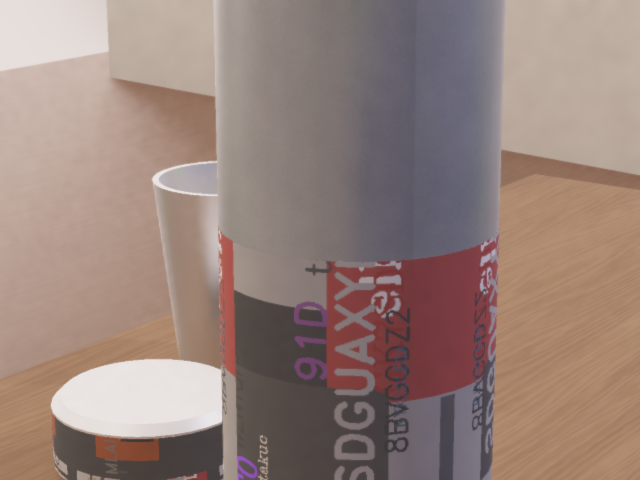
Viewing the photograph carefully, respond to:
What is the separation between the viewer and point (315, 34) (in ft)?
1.406

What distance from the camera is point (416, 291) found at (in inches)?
17.71

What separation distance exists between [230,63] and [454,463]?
139 mm

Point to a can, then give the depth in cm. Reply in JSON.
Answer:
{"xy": [140, 422], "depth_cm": 64.1}

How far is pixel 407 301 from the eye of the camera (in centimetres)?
45.0

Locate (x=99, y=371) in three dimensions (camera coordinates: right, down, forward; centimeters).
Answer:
(-9.9, 5.9, 69.9)

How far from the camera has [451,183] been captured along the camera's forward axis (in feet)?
1.466

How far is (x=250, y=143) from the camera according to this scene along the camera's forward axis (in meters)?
0.449

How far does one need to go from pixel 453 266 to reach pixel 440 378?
0.034 meters

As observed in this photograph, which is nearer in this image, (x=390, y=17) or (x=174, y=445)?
(x=390, y=17)

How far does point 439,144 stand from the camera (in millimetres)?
441

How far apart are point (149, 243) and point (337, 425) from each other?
132.27 inches

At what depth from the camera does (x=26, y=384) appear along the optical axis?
780 millimetres

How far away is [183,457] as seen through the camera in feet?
2.111

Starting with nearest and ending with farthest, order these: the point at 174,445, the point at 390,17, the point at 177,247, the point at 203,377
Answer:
the point at 390,17, the point at 174,445, the point at 203,377, the point at 177,247

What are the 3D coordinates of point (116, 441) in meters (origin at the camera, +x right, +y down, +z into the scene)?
(-0.084, 0.083, 0.638)

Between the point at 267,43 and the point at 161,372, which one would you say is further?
the point at 161,372

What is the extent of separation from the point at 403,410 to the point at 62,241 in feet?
11.208
